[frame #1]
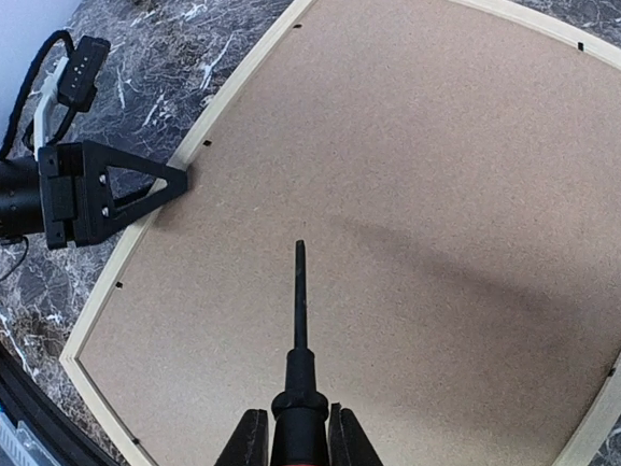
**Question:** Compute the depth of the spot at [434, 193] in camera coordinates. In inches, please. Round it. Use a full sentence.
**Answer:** In this image, the depth of the spot at [434, 193] is roughly 8 in.

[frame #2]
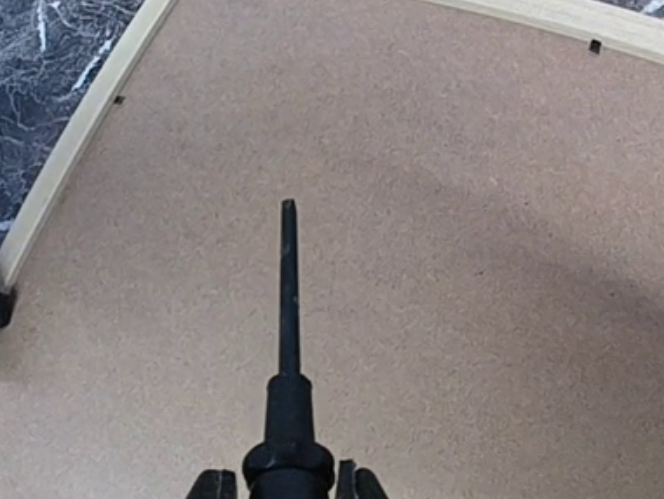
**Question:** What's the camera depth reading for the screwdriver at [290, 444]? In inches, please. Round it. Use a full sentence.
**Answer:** Relative to the camera, the screwdriver at [290, 444] sits at a depth of 4 in.

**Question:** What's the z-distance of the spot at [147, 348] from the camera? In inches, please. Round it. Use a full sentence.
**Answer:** From the viewpoint of this photo, the spot at [147, 348] is 9 in away.

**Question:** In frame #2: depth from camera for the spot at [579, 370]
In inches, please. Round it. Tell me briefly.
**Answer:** The depth of the spot at [579, 370] is 8 in.

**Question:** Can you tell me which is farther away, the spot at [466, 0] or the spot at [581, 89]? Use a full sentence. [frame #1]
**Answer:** Of the spot at [466, 0] and the spot at [581, 89], the one sitting further away is the spot at [466, 0].

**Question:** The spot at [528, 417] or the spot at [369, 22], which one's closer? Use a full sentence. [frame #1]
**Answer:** Between the spot at [369, 22] and the spot at [528, 417], the one more in the foreground is the spot at [528, 417].

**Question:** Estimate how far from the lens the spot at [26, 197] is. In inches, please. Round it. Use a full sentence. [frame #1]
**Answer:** The range from the camera to the spot at [26, 197] is 8 in.

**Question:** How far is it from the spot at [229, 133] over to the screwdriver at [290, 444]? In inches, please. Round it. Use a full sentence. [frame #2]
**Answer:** The segment joining the spot at [229, 133] and the screwdriver at [290, 444] has a length of 7 in.

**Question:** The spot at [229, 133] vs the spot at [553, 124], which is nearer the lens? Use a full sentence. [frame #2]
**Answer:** Weighing the spot at [229, 133] against the spot at [553, 124] for camera distance, the nearer is the spot at [553, 124].

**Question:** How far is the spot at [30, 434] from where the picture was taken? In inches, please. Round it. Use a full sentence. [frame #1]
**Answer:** The range from the camera to the spot at [30, 434] is 11 in.

